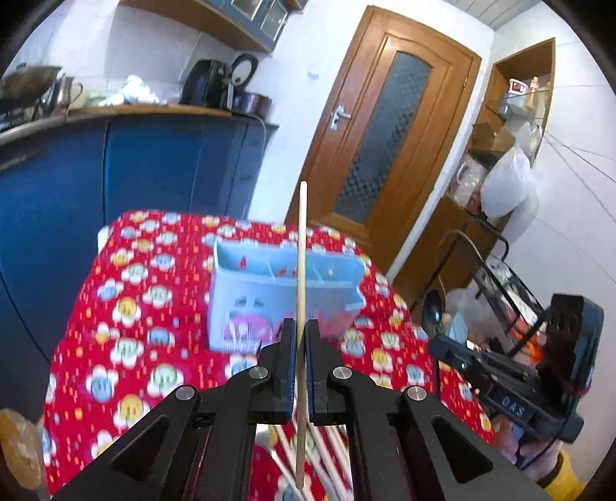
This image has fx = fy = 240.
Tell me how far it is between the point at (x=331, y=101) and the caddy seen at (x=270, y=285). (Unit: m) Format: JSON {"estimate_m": 1.497}
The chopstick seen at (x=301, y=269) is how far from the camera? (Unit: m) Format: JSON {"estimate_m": 0.132}
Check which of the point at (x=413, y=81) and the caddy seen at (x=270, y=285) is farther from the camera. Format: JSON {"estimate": "point at (x=413, y=81)"}
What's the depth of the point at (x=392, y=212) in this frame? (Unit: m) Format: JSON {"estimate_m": 1.528}
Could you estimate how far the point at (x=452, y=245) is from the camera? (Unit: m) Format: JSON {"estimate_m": 0.618}
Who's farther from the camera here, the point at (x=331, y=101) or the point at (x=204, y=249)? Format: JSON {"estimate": "point at (x=331, y=101)"}
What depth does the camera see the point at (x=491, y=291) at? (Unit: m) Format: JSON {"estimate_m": 0.408}
